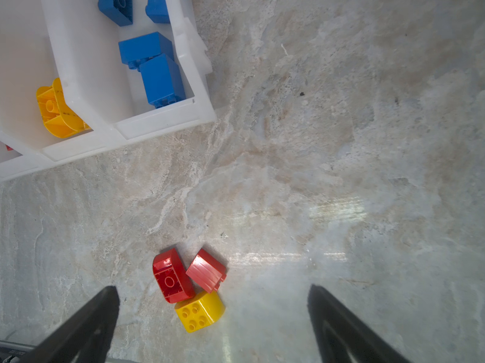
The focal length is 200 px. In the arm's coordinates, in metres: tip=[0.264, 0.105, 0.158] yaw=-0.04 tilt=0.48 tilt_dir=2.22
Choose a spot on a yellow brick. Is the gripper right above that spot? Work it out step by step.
Yellow brick: pixel (200, 310)
Spot straight below the gripper: (252, 215)
Offset right in the image ~ -0.058 m
Offset up in the image ~ -0.111 m
Image right, in the arm's axes = (cos(yaw), sin(yaw)) = (cos(-0.04), sin(-0.04)) = (0.999, -0.040)
Image up, in the arm's axes = (-sin(yaw), cos(yaw)) = (0.040, 0.999)
Move = offset right * image right + offset up * image up = -0.058 * (0.999, -0.040) + (-0.111) * (0.040, 0.999) = (-0.062, -0.109) m
Goal = tip + move = (0.264, 0.105) + (-0.062, -0.109) = (0.202, -0.004) m
Length of the move = sqrt((-0.062)**2 + (-0.109)**2) = 0.125 m
Lined up (within 0.02 m)? 0.125 >= 0.02, so no
